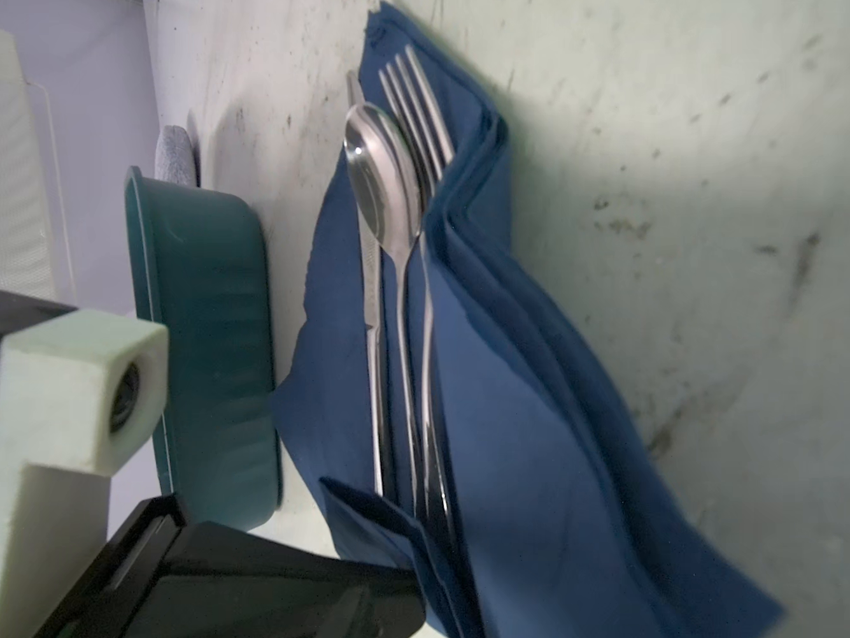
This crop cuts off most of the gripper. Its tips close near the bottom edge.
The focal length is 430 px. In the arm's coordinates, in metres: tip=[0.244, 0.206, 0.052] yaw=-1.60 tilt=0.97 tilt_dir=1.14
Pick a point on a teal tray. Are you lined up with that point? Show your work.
Teal tray: pixel (202, 324)
Going straight down, the gripper lands at: (549, 550)
Error right in the image ≈ -0.215 m
Error up in the image ≈ 0.049 m
Image right, in the arm's axes = (cos(yaw), sin(yaw)) = (cos(-1.60), sin(-1.60)) = (-0.029, -1.000)
Image up, in the arm's axes = (-sin(yaw), cos(yaw)) = (1.000, -0.029)
Move = error right × image right + error up × image up = -0.215 × (-0.029, -1.000) + 0.049 × (1.000, -0.029) = (0.055, 0.214) m
Goal = tip + move = (0.244, 0.206) + (0.055, 0.214) = (0.299, 0.420) m
Distance to move = √(0.055² + 0.214²) = 0.221 m
Lined up (within 0.02 m)? 0.221 ≥ 0.02, so no
